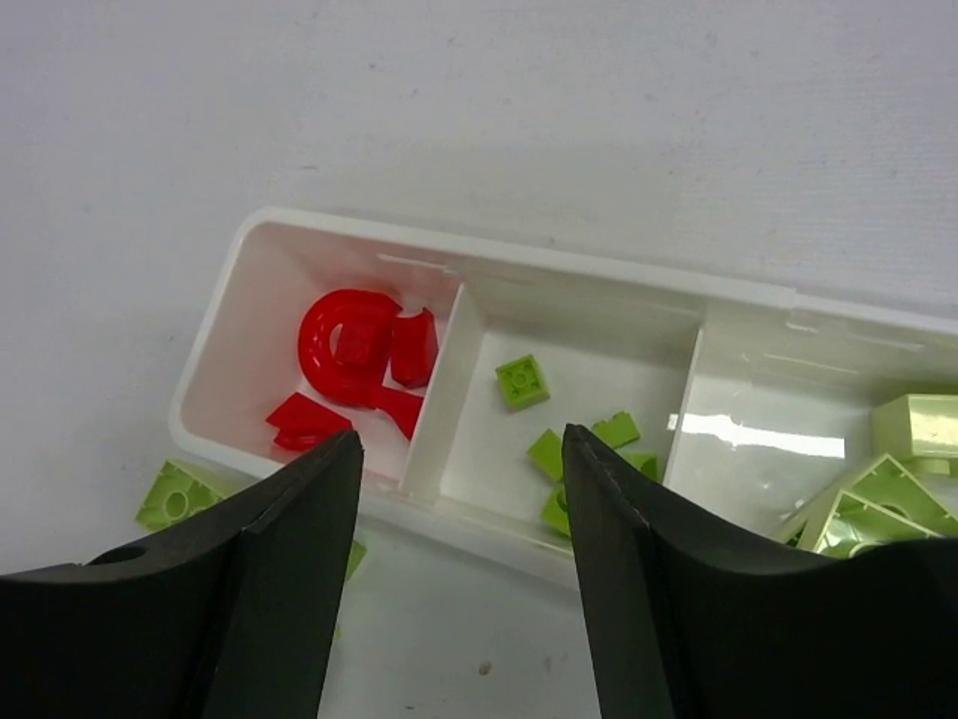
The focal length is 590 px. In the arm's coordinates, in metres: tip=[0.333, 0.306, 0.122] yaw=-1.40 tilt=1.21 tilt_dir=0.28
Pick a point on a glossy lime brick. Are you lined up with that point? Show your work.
Glossy lime brick: pixel (544, 453)
Spot straight below the gripper: (536, 482)
Gap right in the image ≈ 0.007 m
Gap up in the image ≈ 0.009 m
Image right, in the arm's axes = (cos(yaw), sin(yaw)) = (cos(-1.40), sin(-1.40)) = (0.170, -0.985)
Image up, in the arm's axes = (-sin(yaw), cos(yaw)) = (0.985, 0.170)
Move = gap right · image right + gap up · image up = 0.007 · (0.170, -0.985) + 0.009 · (0.985, 0.170) = (0.010, -0.005) m
Target = tip + move = (0.333, 0.306) + (0.010, -0.005) = (0.343, 0.301) m
Distance to move = √(0.010² + (-0.005)²) = 0.011 m
Lined up (within 0.02 m)? 0.011 < 0.02, so yes
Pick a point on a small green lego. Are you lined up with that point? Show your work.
Small green lego: pixel (520, 378)
Spot straight below the gripper: (536, 482)
Gap right in the image ≈ -0.001 m
Gap up in the image ≈ 0.039 m
Image right, in the arm's axes = (cos(yaw), sin(yaw)) = (cos(-1.40), sin(-1.40)) = (0.170, -0.985)
Image up, in the arm's axes = (-sin(yaw), cos(yaw)) = (0.985, 0.170)
Move = gap right · image right + gap up · image up = -0.001 · (0.170, -0.985) + 0.039 · (0.985, 0.170) = (0.038, 0.008) m
Target = tip + move = (0.333, 0.306) + (0.038, 0.008) = (0.371, 0.314) m
Distance to move = √(0.038² + 0.008²) = 0.039 m
Lined up (within 0.02 m)? 0.039 ≥ 0.02, so no
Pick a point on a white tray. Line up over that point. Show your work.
White tray: pixel (750, 382)
Spot straight below the gripper: (536, 482)
Gap right in the image ≈ 0.083 m
Gap up in the image ≈ 0.032 m
Image right, in the arm's axes = (cos(yaw), sin(yaw)) = (cos(-1.40), sin(-1.40)) = (0.170, -0.985)
Image up, in the arm's axes = (-sin(yaw), cos(yaw)) = (0.985, 0.170)
Move = gap right · image right + gap up · image up = 0.083 · (0.170, -0.985) + 0.032 · (0.985, 0.170) = (0.046, -0.076) m
Target = tip + move = (0.333, 0.306) + (0.046, -0.076) = (0.379, 0.230) m
Distance to move = √(0.046² + (-0.076)²) = 0.089 m
Lined up to begin with (within 0.02 m)? 0.089 ≥ 0.02, so no
